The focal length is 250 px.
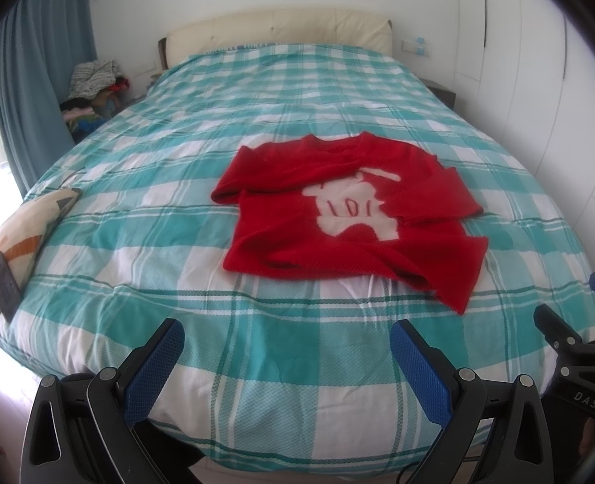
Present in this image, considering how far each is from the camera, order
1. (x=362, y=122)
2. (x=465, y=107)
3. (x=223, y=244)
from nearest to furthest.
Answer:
(x=223, y=244), (x=362, y=122), (x=465, y=107)

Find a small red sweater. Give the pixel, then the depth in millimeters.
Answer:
(349, 216), 353 millimeters

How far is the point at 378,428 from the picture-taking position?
168 millimetres

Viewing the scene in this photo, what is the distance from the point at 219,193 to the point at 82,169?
64.7cm

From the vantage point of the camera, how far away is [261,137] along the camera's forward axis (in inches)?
21.34

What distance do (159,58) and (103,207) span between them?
1916mm

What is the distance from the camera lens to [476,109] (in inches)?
51.30

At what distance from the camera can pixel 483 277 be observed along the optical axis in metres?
0.27

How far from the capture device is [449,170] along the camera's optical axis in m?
0.42

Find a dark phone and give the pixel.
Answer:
(5, 287)

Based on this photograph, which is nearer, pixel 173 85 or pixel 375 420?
pixel 375 420

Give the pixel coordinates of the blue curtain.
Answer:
(37, 72)

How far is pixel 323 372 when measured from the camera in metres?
0.21

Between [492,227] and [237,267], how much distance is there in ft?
1.41

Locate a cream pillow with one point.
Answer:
(25, 232)

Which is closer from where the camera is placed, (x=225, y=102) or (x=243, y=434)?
(x=243, y=434)

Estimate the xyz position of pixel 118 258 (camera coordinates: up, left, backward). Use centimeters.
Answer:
(-2.4, 28.8, -32.3)

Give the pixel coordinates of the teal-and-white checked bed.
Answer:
(249,116)

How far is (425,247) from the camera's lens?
0.28m

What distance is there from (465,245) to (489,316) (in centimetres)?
10.0

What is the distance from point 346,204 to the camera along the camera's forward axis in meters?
0.37

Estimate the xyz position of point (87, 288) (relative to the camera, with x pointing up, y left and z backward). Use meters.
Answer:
(-0.068, 0.320, -0.271)
